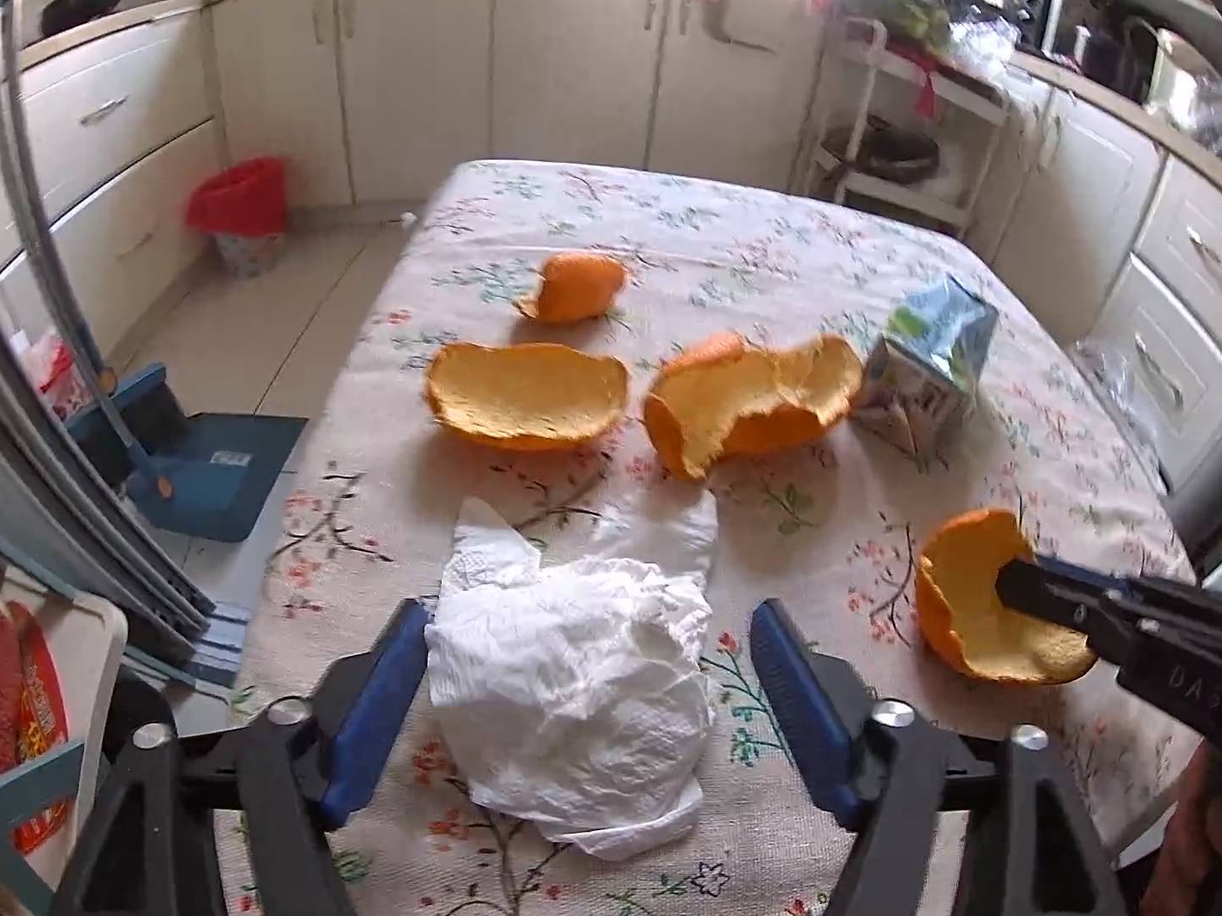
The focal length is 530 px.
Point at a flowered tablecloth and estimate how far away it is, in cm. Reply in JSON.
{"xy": [761, 199], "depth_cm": 37.7}
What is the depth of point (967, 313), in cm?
20.7
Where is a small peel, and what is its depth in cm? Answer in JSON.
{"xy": [578, 289], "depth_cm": 21.9}
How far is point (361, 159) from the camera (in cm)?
104.4
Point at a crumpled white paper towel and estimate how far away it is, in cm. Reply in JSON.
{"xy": [582, 682], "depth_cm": 10.7}
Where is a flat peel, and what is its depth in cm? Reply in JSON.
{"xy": [526, 395], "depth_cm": 17.8}
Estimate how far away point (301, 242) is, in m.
1.148
